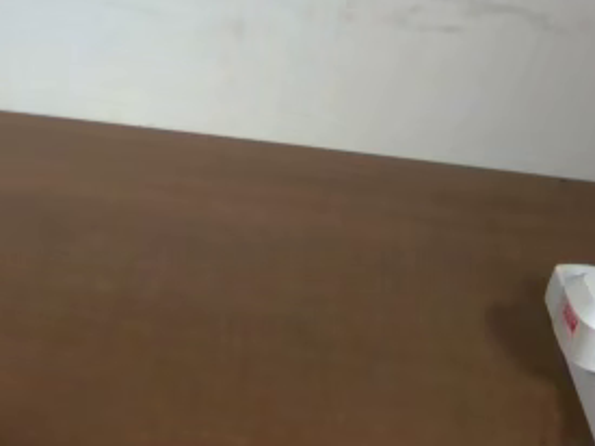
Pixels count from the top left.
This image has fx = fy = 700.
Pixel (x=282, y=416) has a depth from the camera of 34.0 centimeters.
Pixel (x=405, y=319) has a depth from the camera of 42.3 centimeters.
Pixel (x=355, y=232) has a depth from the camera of 50.7 centimeters.
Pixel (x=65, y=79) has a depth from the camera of 60.7 centimeters.
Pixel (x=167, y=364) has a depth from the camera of 36.1 centimeters.
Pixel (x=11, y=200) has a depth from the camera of 48.9 centimeters.
